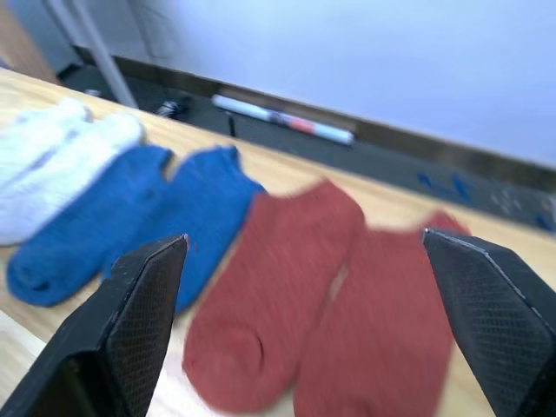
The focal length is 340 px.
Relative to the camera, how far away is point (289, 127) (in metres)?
1.29

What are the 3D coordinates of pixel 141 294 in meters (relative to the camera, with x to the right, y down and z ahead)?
(-0.028, 0.018, 0.070)

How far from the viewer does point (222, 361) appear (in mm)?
221

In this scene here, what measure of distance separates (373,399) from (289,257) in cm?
11.4

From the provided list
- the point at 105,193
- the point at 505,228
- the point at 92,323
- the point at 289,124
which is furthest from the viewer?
the point at 289,124

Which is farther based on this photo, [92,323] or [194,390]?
[194,390]

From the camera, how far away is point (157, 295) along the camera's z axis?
0.08 meters

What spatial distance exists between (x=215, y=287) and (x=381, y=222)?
14.6 centimetres

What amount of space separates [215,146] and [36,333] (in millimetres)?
231

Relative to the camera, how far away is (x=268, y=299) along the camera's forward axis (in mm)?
252

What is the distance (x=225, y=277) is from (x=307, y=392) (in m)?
0.10

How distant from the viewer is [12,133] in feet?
1.33

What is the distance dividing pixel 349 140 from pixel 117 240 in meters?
1.04

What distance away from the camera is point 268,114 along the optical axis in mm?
1300

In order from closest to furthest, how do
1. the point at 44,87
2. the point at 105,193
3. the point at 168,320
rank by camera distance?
1. the point at 168,320
2. the point at 105,193
3. the point at 44,87

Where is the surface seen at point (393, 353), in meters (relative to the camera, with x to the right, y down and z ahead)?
(0.075, 0.095, 0.217)

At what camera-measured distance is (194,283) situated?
0.850 feet

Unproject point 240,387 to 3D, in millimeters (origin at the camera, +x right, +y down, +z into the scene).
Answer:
(-23, 113, 211)

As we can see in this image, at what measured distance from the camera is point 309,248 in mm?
276

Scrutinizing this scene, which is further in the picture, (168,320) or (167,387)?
(167,387)

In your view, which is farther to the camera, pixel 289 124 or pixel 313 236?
pixel 289 124

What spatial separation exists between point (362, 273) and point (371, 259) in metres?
0.01

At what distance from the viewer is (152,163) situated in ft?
1.14
